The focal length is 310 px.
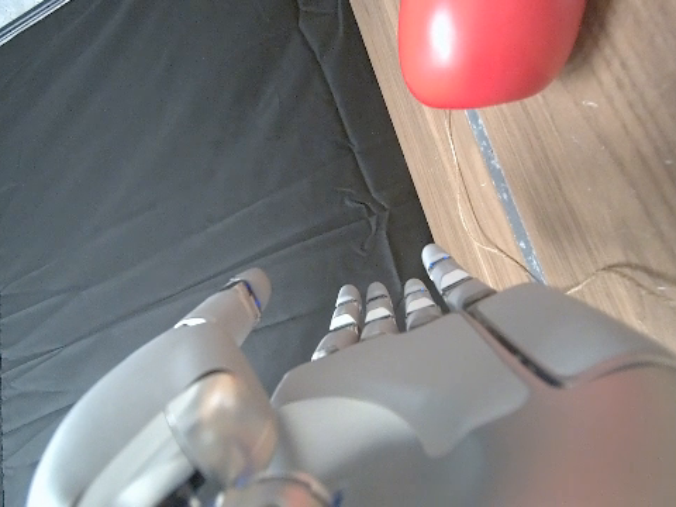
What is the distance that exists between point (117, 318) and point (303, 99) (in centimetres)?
49.6

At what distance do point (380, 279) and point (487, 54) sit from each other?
38.8cm

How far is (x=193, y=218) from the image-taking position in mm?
567

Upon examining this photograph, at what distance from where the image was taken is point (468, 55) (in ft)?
0.418

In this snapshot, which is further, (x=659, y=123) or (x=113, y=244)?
(x=113, y=244)

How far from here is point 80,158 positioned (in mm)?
646

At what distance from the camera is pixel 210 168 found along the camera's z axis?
0.585m

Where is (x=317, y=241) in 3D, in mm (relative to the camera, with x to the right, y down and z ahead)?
(-35, -18, 522)

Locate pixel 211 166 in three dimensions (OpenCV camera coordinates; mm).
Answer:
(-238, -149, 585)

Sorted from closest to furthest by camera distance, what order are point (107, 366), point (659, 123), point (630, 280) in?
1. point (659, 123)
2. point (630, 280)
3. point (107, 366)

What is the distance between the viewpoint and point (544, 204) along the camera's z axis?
0.208 m

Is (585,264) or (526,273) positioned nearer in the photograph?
(585,264)

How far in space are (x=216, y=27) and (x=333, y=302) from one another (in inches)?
22.97

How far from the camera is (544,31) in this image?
122mm

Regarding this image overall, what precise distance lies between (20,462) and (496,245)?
2.636 ft

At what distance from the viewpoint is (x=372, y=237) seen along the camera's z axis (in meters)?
0.511

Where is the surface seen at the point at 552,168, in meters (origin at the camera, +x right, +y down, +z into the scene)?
(0.126, -0.046, 0.189)

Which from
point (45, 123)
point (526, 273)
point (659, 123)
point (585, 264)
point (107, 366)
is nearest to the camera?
point (659, 123)

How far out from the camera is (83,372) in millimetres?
534

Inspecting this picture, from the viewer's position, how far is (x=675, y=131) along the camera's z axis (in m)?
0.119

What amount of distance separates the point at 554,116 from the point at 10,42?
117.9cm

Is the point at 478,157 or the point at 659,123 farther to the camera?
the point at 478,157

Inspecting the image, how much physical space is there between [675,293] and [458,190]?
22.1 cm
